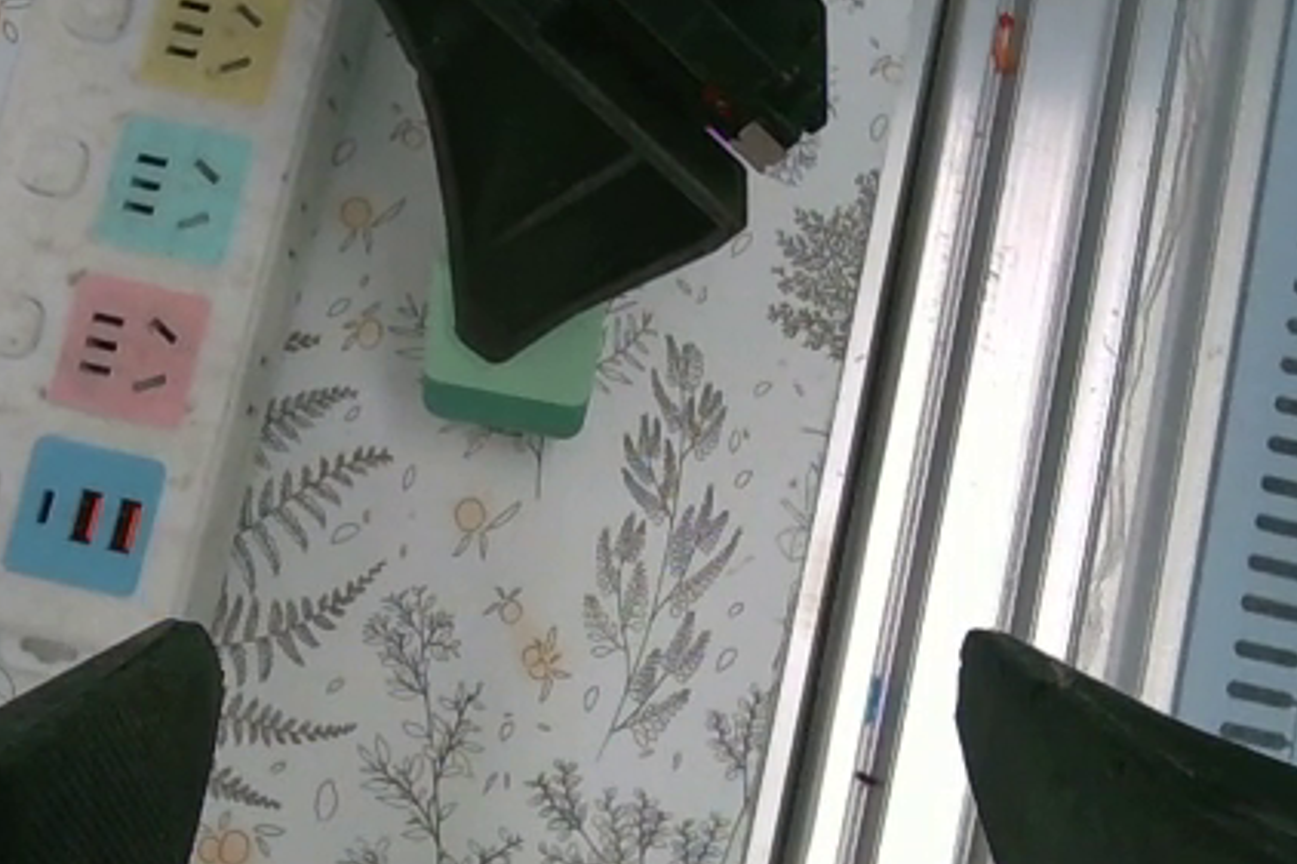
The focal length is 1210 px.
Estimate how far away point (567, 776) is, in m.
0.315
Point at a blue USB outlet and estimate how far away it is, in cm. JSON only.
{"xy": [81, 530], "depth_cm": 29.2}
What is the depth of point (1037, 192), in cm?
33.1
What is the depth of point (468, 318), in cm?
26.6
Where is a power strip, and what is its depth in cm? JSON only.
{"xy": [81, 438], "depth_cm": 29.3}
